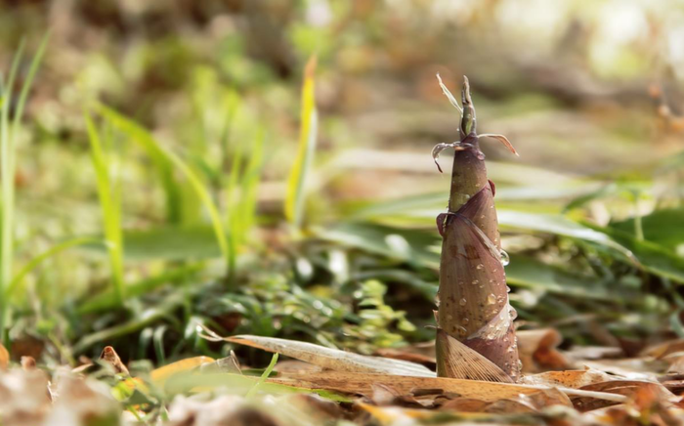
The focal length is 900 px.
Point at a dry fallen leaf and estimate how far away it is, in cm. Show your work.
Pixel: (425, 383)
Endpoints: (270, 380), (624, 398)
Apparent size = sqrt((624 - 270)^2 + (398 - 380)^2) = 354 px
Real size: about 17.4 cm
Depth = focal length * real size / apparent size = 900 * 17.4 / 354 = 44.2 cm
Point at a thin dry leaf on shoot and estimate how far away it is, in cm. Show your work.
Pixel: (325, 356)
Endpoints: (204, 334), (433, 375)
Apparent size = sqrt((433 - 204)^2 + (375 - 334)^2) = 233 px
Real size: about 12.1 cm
Depth = focal length * real size / apparent size = 900 * 12.1 / 233 = 46.7 cm
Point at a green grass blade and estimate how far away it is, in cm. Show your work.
Pixel: (107, 210)
Endpoints: (86, 112), (121, 304)
Apparent size = sqrt((121 - 86)^2 + (304 - 112)^2) = 195 px
Real size: about 13.4 cm
Depth = focal length * real size / apparent size = 900 * 13.4 / 195 = 61.8 cm
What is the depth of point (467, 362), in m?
0.43
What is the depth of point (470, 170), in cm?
43.4
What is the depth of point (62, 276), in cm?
73.8
